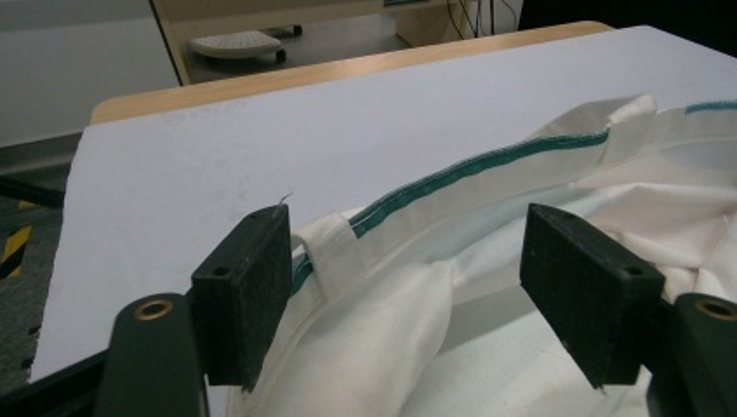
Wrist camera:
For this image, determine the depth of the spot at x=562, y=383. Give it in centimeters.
It's 20 centimeters away.

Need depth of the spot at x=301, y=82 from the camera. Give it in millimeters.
Its depth is about 475 millimeters.

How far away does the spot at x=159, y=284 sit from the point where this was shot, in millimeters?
244 millimeters from the camera.

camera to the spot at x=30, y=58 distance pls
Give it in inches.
43 inches, roughly.

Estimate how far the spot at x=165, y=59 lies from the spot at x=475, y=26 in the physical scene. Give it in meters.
I get 1.29 meters.

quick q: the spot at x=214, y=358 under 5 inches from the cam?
yes

